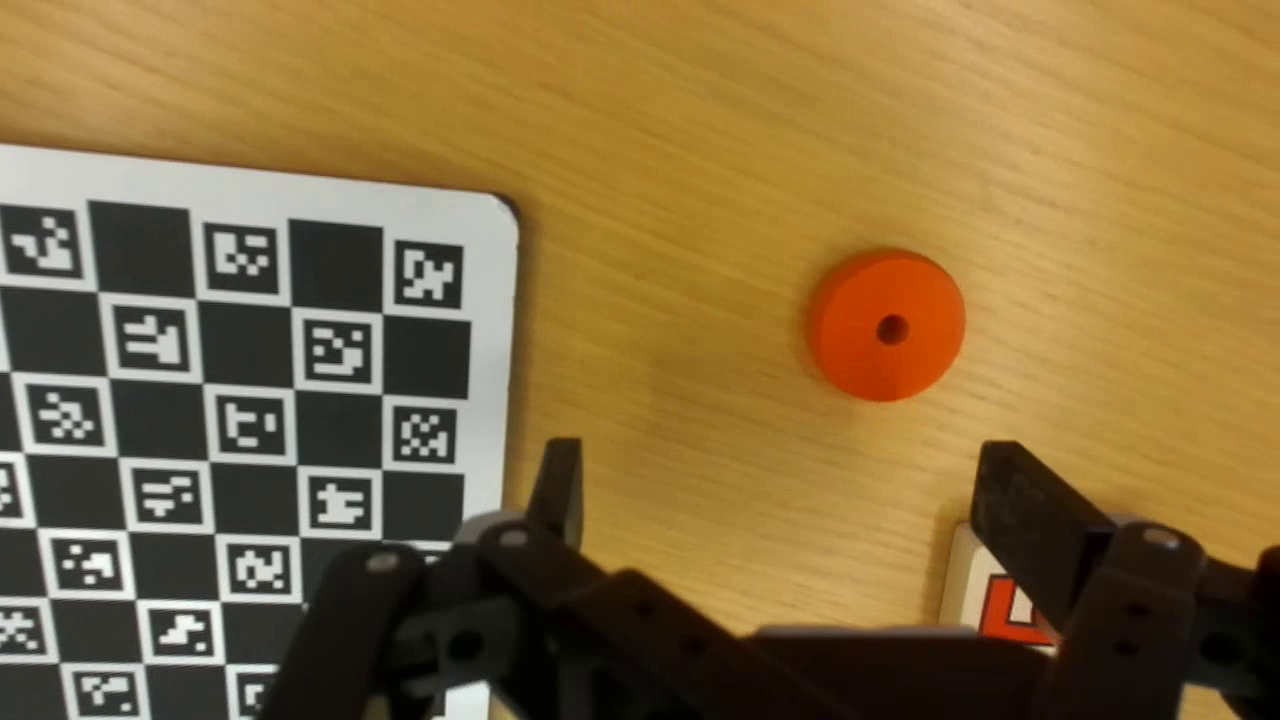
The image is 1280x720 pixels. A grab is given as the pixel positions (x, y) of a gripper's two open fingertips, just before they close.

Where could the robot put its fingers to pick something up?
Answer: [[804, 415], [971, 227]]

